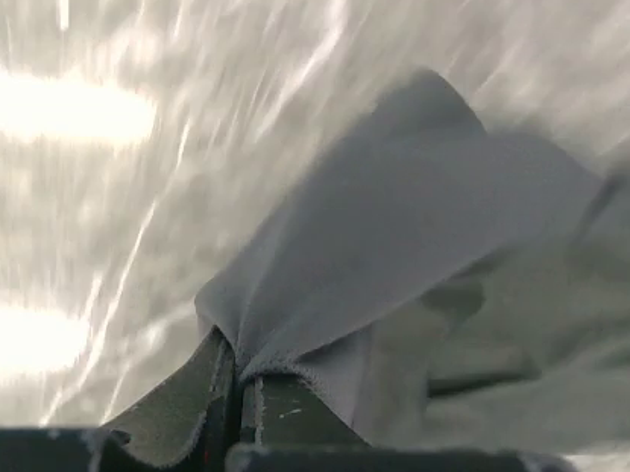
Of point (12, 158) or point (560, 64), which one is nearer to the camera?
point (12, 158)

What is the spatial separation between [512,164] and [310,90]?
0.434ft

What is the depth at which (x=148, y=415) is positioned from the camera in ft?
0.272

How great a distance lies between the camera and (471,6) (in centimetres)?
35.3

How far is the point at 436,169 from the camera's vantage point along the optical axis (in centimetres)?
35.9

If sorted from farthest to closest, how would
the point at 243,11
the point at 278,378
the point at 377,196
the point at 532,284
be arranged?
the point at 532,284 > the point at 377,196 > the point at 243,11 > the point at 278,378

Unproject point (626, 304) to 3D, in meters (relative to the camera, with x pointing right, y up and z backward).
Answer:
(0.200, -0.044, -0.394)

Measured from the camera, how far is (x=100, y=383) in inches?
12.87

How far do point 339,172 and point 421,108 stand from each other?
0.201 feet

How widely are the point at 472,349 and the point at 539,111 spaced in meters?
0.152

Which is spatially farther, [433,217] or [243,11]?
[433,217]

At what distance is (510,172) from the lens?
370mm

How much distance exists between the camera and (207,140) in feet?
1.068

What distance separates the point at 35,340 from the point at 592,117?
0.356m

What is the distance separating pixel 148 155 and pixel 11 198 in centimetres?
7.5

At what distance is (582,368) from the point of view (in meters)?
0.393

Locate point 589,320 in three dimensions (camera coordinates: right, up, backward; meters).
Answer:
(0.176, -0.055, -0.391)

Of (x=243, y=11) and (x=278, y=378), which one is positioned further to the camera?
(x=243, y=11)

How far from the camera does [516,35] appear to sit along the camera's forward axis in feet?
1.187

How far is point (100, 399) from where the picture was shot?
1.076ft

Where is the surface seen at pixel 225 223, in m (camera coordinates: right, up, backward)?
(-0.051, 0.007, -0.333)

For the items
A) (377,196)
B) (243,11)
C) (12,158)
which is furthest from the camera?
(377,196)

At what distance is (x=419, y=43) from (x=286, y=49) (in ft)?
0.255
